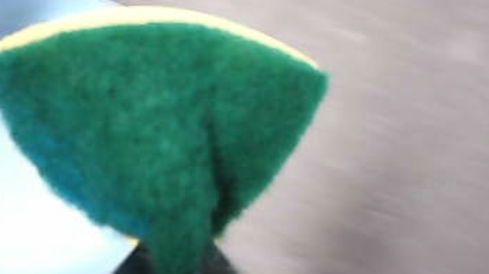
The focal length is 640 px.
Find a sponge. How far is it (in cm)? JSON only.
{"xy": [157, 117], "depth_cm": 10.6}
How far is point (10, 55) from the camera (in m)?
0.11
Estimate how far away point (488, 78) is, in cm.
41.3
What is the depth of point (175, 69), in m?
0.11
